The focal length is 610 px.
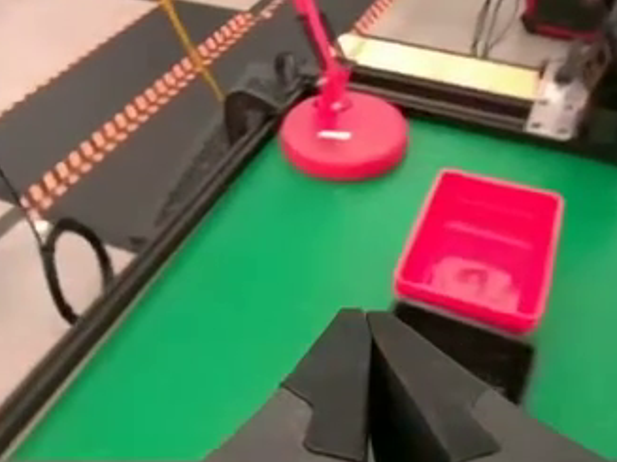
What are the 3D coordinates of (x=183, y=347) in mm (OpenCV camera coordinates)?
(-106, 100, 522)

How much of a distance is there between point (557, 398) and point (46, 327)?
143.4 centimetres

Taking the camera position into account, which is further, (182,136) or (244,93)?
(182,136)

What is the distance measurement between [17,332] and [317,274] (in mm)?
1289

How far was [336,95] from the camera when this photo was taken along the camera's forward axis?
670 mm

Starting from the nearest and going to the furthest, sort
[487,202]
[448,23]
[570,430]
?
[570,430] → [487,202] → [448,23]

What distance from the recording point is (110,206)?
6.157ft

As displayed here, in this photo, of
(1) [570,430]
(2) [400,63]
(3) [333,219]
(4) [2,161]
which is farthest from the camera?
(4) [2,161]

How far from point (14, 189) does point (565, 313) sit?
1.84 meters

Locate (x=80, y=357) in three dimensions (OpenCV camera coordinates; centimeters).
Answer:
(-19.3, 10.7, 51.6)

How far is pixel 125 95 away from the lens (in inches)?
91.76

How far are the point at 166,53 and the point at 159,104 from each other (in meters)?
0.39

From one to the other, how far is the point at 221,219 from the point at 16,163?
170.0cm

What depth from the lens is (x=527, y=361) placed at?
0.44 meters

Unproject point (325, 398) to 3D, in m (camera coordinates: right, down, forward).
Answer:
(0.002, 0.020, 0.071)

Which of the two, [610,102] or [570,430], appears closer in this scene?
[570,430]

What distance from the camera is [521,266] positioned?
0.56 m

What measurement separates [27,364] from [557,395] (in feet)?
4.55

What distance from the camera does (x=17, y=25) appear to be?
281.7 centimetres

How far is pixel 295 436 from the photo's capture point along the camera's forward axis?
0.06 m

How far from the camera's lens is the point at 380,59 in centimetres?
84.9

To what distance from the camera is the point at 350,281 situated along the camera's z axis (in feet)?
1.87

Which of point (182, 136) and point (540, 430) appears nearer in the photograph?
point (540, 430)
